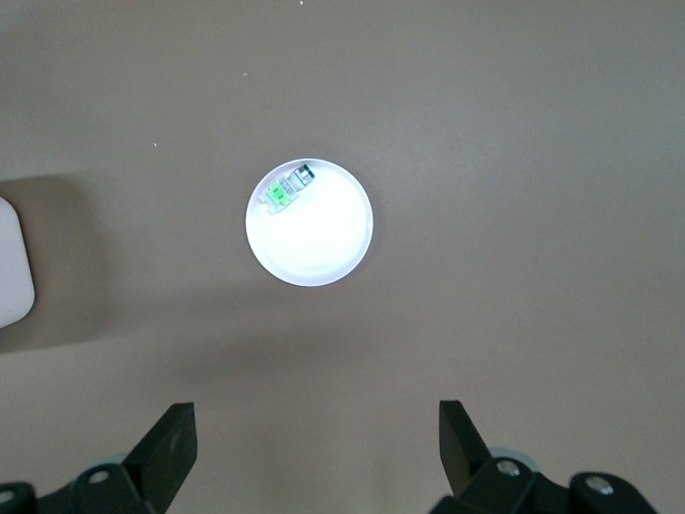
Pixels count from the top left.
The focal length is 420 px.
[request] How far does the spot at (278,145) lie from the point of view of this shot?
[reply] about 60.3 cm
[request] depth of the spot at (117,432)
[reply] about 65.2 cm
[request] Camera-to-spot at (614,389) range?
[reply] about 63.7 cm
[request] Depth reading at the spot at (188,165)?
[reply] about 60.7 cm
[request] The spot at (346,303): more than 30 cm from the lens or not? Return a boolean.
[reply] true
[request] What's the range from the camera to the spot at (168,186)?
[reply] about 61.1 cm
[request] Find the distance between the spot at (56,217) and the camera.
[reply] about 61.7 cm
